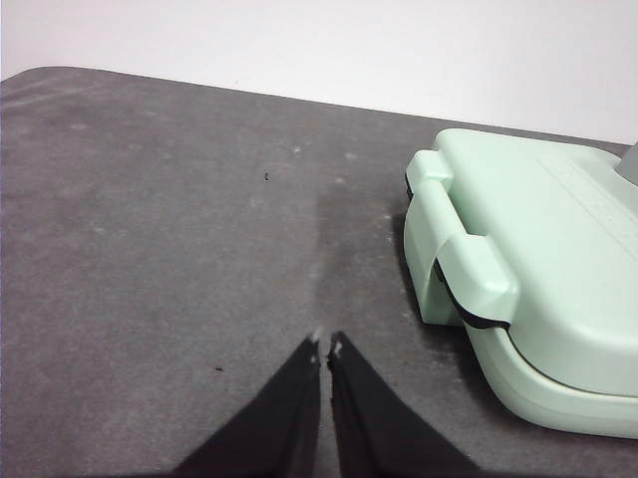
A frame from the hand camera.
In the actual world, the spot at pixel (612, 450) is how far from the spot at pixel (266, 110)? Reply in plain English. About 53.6cm, straight-line.
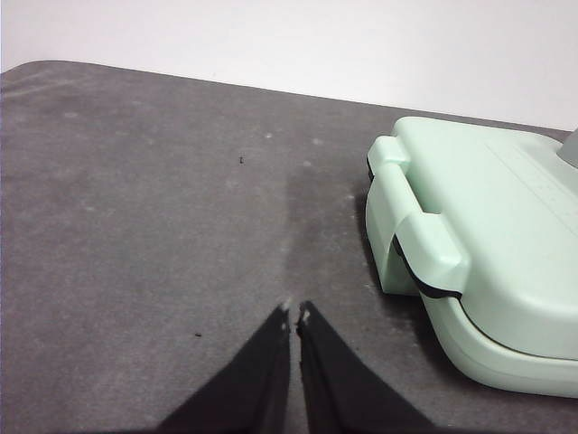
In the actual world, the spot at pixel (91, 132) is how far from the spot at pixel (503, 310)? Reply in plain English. About 43.9cm, straight-line.
